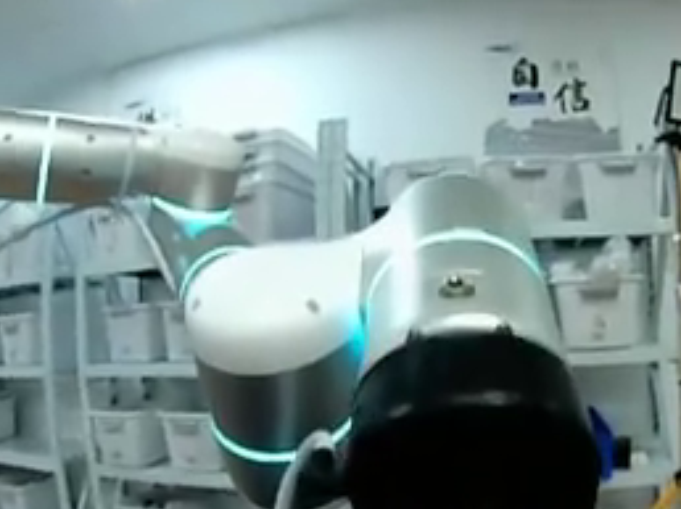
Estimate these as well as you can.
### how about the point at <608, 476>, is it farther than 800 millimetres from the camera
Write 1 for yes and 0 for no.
1

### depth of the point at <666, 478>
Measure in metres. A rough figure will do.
1.48

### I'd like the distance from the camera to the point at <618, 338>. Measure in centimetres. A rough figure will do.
157

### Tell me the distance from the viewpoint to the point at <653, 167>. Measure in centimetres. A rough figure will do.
161

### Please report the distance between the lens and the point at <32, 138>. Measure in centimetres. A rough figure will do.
54

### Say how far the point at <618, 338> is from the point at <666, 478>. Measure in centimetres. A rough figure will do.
51

